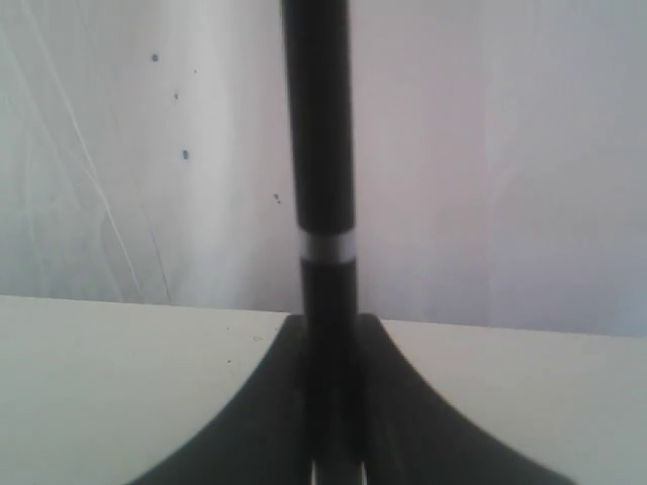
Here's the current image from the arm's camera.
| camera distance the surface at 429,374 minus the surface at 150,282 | -261 mm |
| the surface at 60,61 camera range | 562 mm |
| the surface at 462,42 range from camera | 428 mm |
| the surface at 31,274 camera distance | 752 mm |
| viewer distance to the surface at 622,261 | 486 mm |
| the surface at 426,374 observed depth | 416 mm |
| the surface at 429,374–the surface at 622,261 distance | 230 mm |
